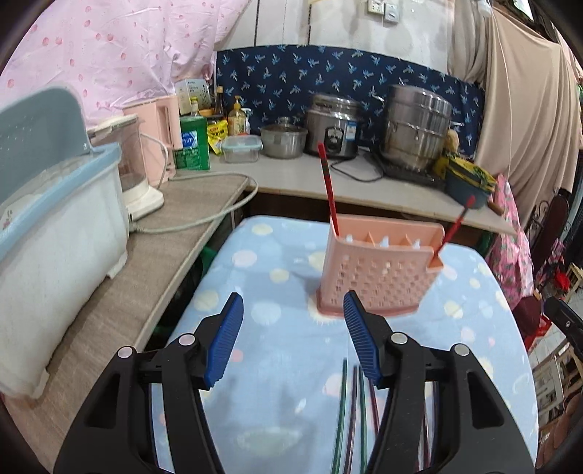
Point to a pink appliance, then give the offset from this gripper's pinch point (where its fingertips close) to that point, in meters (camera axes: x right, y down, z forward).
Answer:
(160, 133), offset (-0.347, -0.305, 0.342)

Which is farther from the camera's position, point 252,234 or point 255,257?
point 252,234

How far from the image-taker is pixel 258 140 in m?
0.793

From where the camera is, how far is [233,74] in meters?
0.905

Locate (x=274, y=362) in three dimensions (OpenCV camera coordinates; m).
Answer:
(-0.023, 0.170, 0.267)

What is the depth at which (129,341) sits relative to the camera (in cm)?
19.8

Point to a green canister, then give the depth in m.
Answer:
(191,144), 0.588 m

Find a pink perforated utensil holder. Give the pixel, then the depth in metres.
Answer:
(379, 270), 0.273 metres

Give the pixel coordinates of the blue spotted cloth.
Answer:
[277, 350]

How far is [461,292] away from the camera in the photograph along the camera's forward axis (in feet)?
1.202

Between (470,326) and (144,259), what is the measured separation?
1.965ft

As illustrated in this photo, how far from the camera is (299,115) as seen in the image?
102.4 cm

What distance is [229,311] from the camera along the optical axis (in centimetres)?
9.7

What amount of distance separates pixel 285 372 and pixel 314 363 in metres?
0.042

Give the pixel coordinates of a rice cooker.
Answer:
(333, 128)

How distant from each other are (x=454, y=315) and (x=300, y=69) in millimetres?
1123

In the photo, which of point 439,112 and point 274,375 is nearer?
point 274,375

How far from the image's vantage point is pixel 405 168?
2.454ft

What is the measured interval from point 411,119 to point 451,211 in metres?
0.347

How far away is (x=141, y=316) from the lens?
23.1 centimetres

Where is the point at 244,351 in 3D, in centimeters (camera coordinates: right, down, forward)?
(-6.6, 16.0, 27.7)
